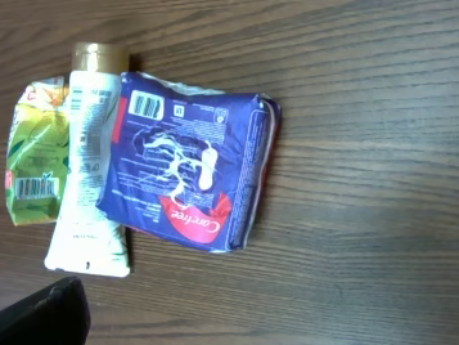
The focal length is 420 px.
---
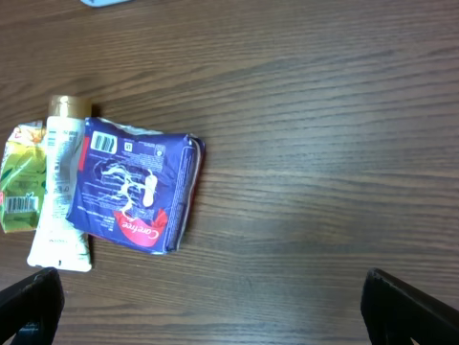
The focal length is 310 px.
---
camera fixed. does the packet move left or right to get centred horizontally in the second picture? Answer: Right.
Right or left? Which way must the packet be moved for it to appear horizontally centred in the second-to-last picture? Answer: Right.
